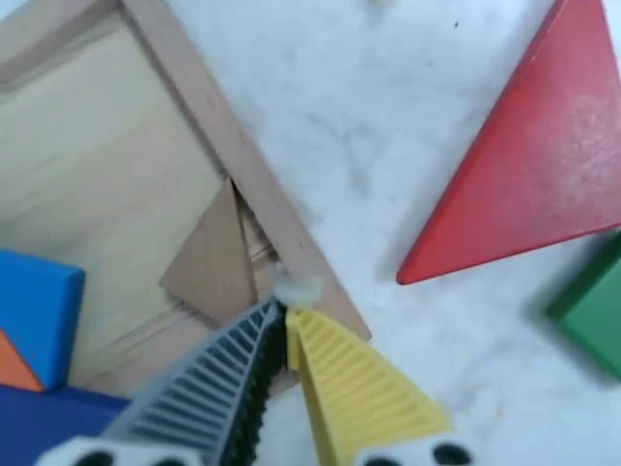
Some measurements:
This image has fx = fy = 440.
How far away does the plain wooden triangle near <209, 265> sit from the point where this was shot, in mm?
127 mm
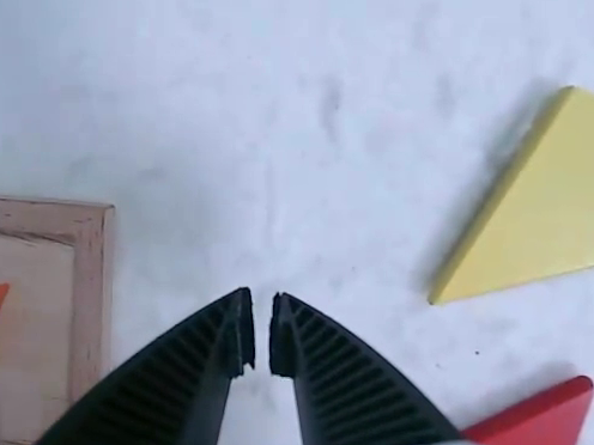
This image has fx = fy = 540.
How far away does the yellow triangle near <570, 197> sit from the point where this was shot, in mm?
149 mm
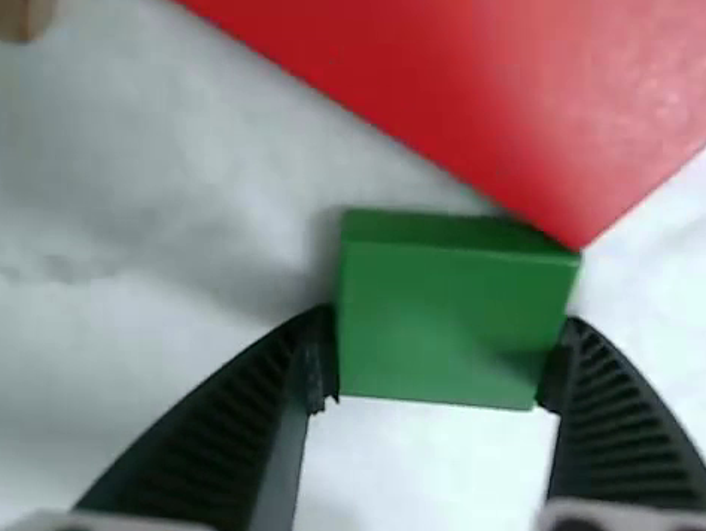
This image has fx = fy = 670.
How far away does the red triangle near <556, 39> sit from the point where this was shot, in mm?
88 mm
